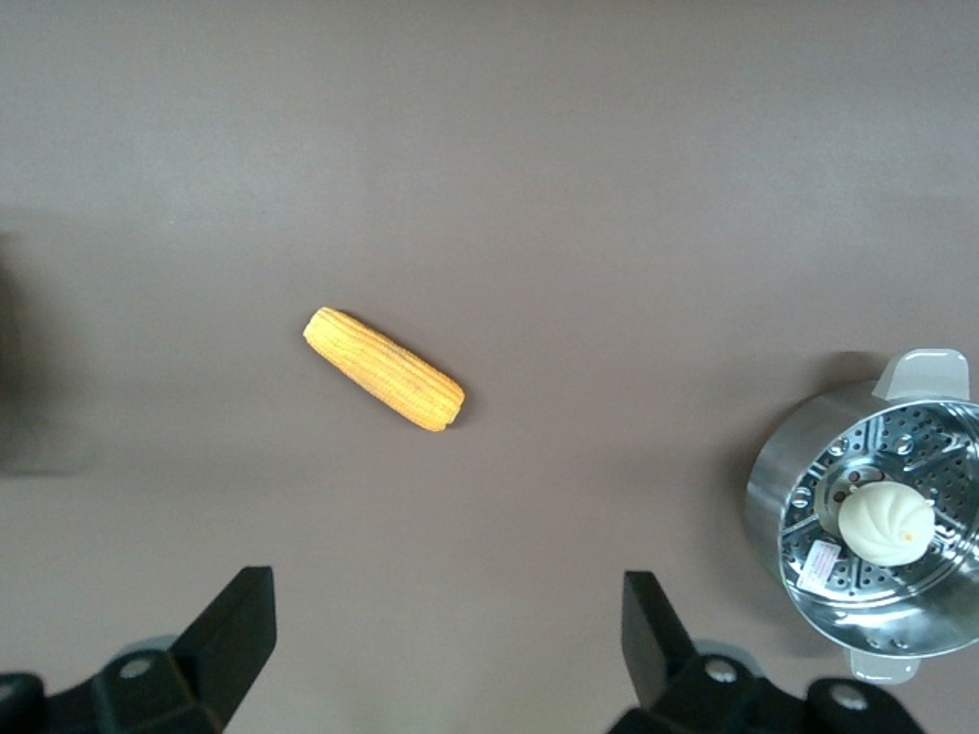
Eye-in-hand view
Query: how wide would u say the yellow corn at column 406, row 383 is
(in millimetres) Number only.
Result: 49
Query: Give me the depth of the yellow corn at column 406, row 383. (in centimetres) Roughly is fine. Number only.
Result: 52
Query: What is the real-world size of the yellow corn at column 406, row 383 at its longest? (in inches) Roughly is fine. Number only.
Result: 6
